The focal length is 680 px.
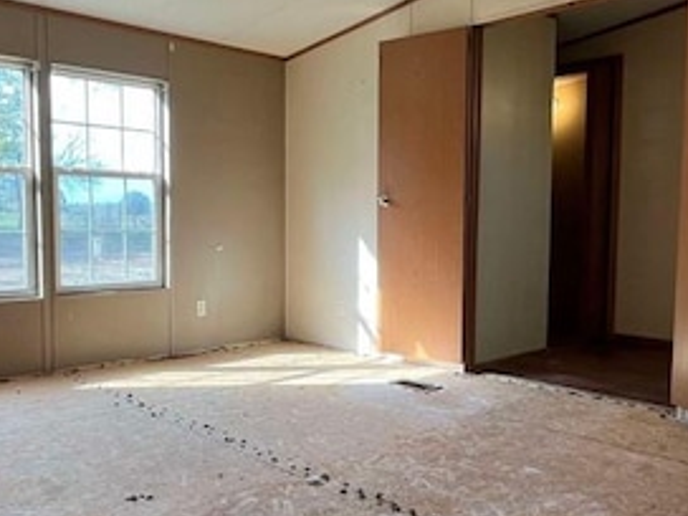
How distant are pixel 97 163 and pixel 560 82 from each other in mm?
3893

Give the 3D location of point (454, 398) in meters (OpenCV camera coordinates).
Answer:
(0.61, 0.80, 3.83)

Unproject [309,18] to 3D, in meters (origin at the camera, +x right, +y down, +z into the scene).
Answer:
(-0.25, -1.67, 4.86)

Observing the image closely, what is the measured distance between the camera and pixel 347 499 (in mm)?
2425

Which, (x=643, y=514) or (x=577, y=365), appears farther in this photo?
(x=577, y=365)

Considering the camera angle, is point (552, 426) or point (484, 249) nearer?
point (552, 426)

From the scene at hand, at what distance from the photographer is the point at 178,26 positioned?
476 cm

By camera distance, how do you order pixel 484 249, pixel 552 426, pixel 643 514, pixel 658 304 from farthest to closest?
pixel 658 304
pixel 484 249
pixel 552 426
pixel 643 514

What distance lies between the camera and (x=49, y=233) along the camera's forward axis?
4394mm

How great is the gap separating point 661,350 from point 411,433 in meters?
2.94

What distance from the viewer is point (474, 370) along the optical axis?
4.46 metres

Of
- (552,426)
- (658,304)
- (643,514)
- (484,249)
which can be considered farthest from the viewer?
(658,304)

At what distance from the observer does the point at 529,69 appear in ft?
16.0

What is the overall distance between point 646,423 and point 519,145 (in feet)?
7.15

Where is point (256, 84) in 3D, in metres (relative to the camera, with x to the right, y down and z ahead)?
(-0.71, -1.37, 5.47)

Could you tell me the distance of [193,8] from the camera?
4461 mm

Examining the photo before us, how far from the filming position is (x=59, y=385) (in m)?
4.09

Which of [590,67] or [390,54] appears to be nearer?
[390,54]

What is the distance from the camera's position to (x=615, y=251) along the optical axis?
5696 millimetres

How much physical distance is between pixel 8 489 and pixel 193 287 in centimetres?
276

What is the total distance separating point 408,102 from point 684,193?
1.87 m

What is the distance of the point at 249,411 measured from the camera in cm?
356

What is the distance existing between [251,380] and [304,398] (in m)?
0.57
